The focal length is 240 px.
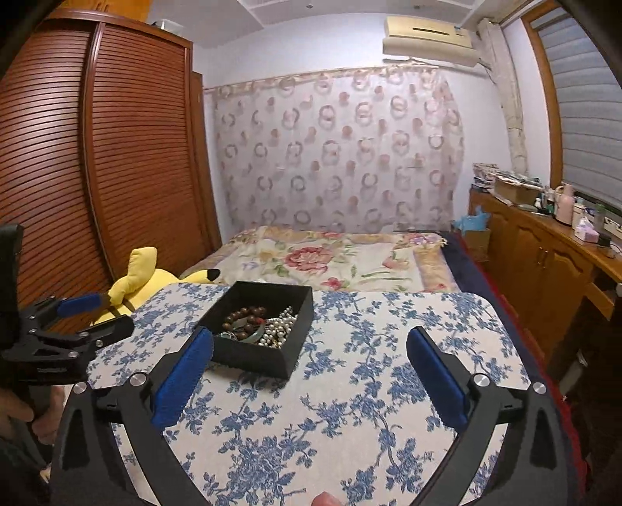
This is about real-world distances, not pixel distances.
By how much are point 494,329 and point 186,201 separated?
4.663 feet

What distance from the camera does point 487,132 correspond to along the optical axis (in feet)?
4.846

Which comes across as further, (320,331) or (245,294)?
(245,294)

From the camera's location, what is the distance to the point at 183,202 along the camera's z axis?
117.0 centimetres

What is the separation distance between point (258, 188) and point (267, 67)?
1239mm

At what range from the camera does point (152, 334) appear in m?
0.342

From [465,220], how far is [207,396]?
74.69 inches

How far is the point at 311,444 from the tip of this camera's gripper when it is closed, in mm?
149

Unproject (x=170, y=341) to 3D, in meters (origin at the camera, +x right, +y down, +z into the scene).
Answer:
(-0.228, 0.128, 0.328)

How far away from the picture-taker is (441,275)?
954mm

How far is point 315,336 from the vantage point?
12.90 inches

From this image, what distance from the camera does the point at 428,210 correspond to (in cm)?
192.9

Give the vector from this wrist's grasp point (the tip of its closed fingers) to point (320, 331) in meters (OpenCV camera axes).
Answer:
(0.013, 0.062, 0.208)

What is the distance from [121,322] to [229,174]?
7.565ft

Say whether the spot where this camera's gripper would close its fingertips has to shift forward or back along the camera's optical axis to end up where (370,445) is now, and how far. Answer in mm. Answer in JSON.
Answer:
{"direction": "forward", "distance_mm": 45}

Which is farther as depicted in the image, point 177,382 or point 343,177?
point 343,177

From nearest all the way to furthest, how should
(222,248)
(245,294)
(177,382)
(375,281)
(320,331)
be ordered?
(177,382) → (320,331) → (245,294) → (375,281) → (222,248)

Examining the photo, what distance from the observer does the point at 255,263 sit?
1.203 metres

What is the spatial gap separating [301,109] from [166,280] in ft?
6.014

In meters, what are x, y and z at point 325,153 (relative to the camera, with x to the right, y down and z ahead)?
(0.139, -0.950, 1.940)

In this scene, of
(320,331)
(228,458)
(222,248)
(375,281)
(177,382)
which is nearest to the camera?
(177,382)

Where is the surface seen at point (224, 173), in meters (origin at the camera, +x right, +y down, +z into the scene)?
(-0.845, -0.883, 2.159)

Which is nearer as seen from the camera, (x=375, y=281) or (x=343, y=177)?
(x=375, y=281)

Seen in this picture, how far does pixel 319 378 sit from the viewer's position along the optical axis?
260 millimetres

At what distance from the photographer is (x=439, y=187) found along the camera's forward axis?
5.950 ft

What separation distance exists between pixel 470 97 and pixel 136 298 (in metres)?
2.663

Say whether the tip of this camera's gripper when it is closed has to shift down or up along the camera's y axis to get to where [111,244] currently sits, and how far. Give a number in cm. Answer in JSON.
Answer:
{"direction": "up", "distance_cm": 11.0}
